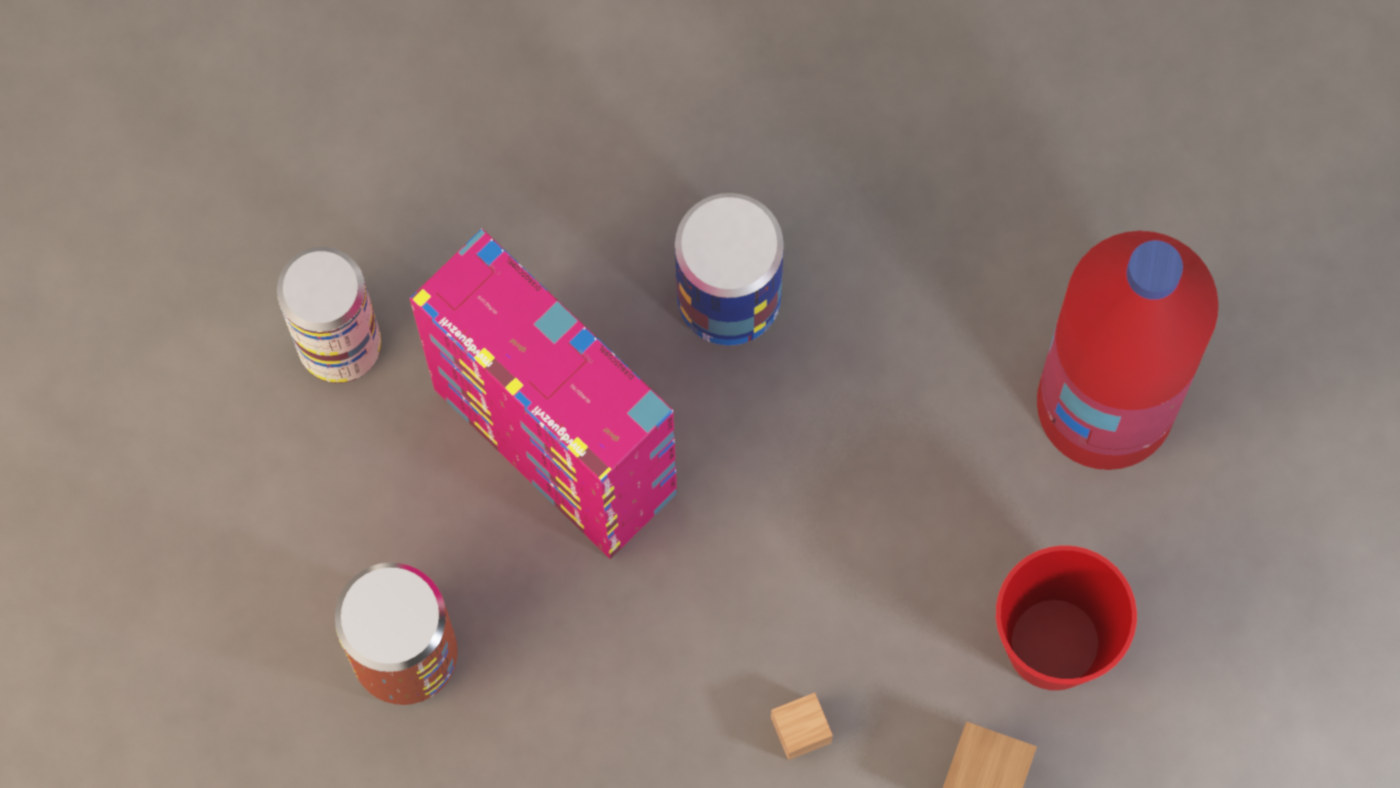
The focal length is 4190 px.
**Question:** How far is the spot at x=1088, y=634 from me, looking through this camera? A rough figure will do.
**Answer:** 2.6 m

**Question:** How much distance separates the camera from the block near x=801, y=726? A rough figure will do.
**Answer:** 2.6 m

**Question:** Say the depth of the cup near x=1065, y=616. A rough figure will do.
**Answer:** 2.6 m

**Question:** Find the depth of the can near x=329, y=314. A rough figure will do.
**Answer:** 2.5 m

**Question:** Give me the range from the camera to the spot at x=229, y=240. A rough figure will do.
**Answer:** 2.7 m

**Question:** Distance of the spot at x=360, y=351 from the lens? A rough figure will do.
**Answer:** 2.6 m

**Question:** what depth is the spot at x=763, y=287 at
A rough figure will do.
**Answer:** 2.5 m

**Question:** From where this photo was taken, how far away is the spot at x=834, y=37? A rough figure will do.
**Answer:** 2.7 m

